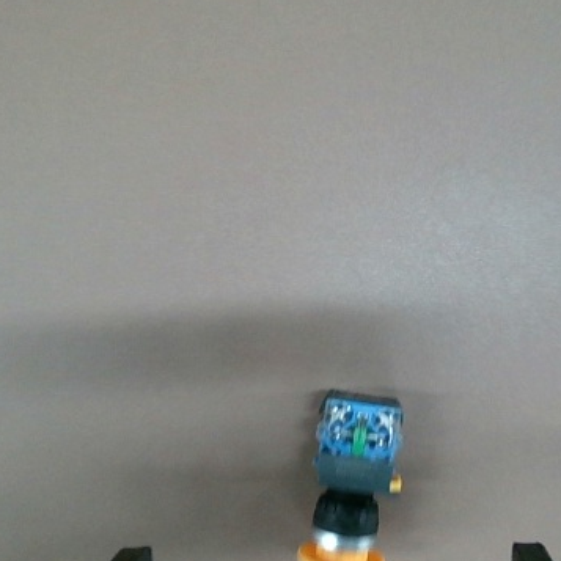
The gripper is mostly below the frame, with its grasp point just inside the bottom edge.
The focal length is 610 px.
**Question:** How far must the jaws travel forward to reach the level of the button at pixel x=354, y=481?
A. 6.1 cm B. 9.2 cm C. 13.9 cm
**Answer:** B.

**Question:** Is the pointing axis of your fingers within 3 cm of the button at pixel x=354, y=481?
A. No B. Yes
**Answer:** B.

